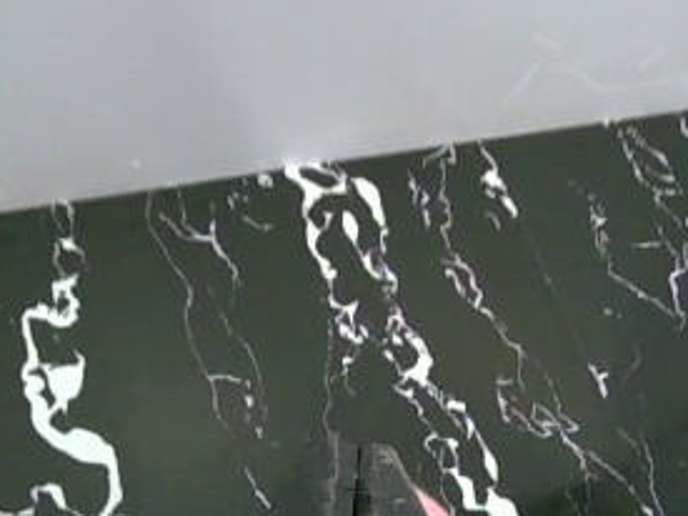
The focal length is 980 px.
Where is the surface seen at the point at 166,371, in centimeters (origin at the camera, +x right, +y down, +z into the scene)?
(-6.8, 4.4, 37.5)

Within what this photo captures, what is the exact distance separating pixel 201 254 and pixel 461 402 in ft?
0.40

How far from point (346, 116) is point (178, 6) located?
10.7 cm

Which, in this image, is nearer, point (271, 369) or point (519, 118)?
point (271, 369)

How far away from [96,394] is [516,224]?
20.6 centimetres

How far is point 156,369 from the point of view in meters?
0.38

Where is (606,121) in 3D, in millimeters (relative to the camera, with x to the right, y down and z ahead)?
(135, -69, 503)

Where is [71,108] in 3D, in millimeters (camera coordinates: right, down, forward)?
(-98, -53, 360)

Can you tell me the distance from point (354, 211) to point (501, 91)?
87 millimetres

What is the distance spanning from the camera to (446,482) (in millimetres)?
376

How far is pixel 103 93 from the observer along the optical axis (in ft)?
1.18

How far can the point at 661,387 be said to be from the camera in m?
0.42

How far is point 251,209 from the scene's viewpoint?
0.42 m

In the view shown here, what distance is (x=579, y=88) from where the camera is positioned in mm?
467

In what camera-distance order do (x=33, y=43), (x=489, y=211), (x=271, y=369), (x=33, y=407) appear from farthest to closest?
1. (x=489, y=211)
2. (x=271, y=369)
3. (x=33, y=407)
4. (x=33, y=43)

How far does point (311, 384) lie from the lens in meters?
0.39

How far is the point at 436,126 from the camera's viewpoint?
0.46 metres

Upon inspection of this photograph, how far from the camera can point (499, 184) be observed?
465 millimetres

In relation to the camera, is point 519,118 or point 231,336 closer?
point 231,336

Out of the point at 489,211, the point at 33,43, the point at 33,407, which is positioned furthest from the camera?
the point at 489,211

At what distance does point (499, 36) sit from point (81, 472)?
0.786 ft

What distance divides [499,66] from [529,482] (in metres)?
0.18

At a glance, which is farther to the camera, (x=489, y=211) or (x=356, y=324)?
(x=489, y=211)
